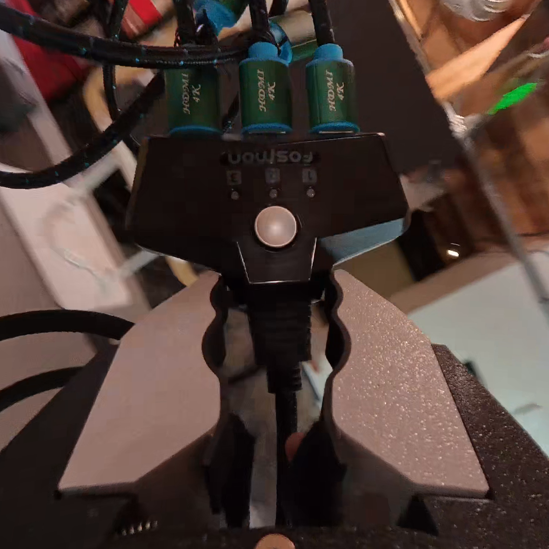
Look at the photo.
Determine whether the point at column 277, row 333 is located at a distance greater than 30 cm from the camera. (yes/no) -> No
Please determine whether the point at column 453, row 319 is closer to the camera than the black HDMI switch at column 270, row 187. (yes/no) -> No
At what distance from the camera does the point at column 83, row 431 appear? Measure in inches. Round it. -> 3
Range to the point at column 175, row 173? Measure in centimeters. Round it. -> 13
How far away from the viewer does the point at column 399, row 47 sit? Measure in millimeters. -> 581
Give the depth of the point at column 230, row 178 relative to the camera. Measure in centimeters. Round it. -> 13
